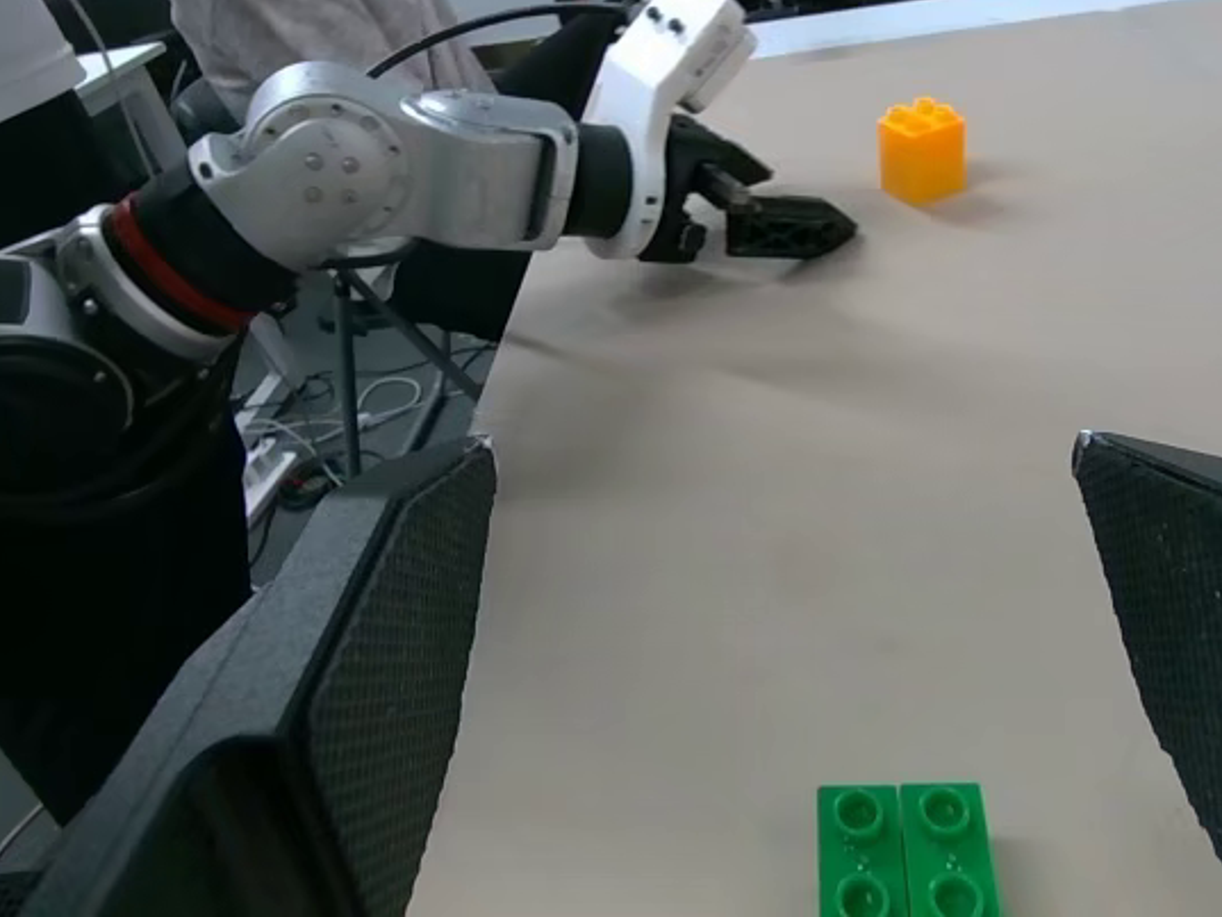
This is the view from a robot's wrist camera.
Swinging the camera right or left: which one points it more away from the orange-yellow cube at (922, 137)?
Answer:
left
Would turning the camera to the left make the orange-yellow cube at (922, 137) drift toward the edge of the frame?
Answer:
yes
